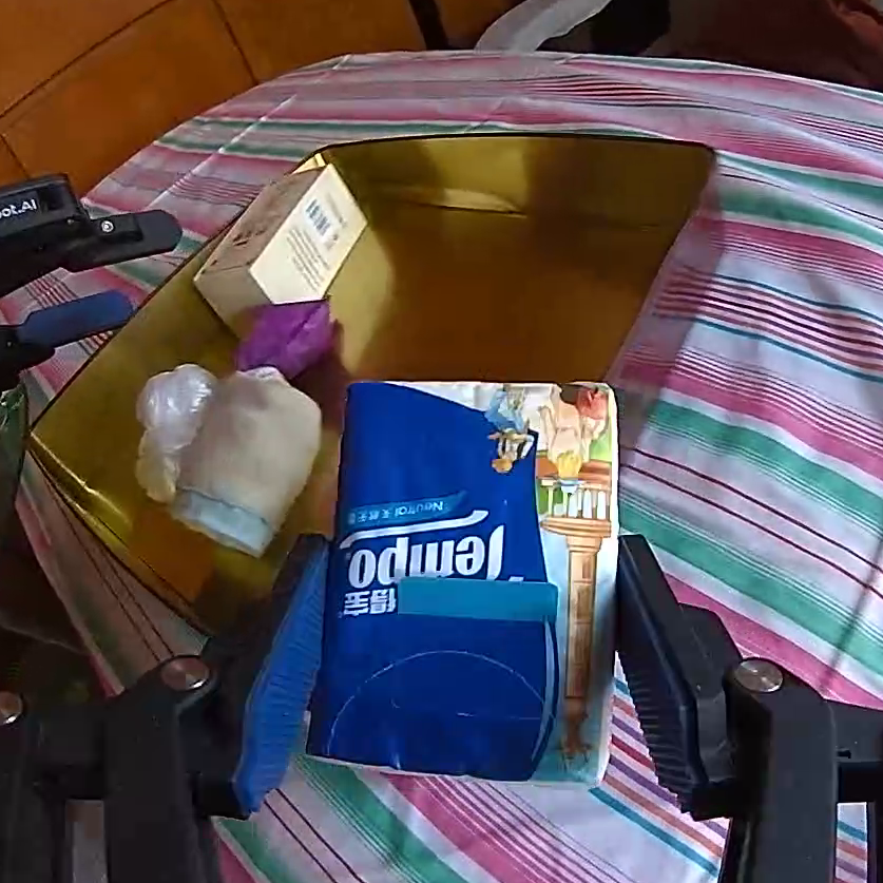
[request] When the blue Tempo tissue pack at (475, 546) is pulled away from the purple packet at (288, 338), which side of the blue Tempo tissue pack at (475, 546) goes first, right or left?
[reply] right
[request] If you trim the photo inward from its right edge, which gets cut off first, the purple packet at (288, 338) or the blue Tempo tissue pack at (475, 546)?
[reply] the blue Tempo tissue pack
[request] A robot ignoring depth compares the image sizes of the blue Tempo tissue pack at (475, 546) and the purple packet at (288, 338). Would it overestimate or underestimate the true size of the blue Tempo tissue pack at (475, 546) relative to the purple packet at (288, 338)?
[reply] overestimate
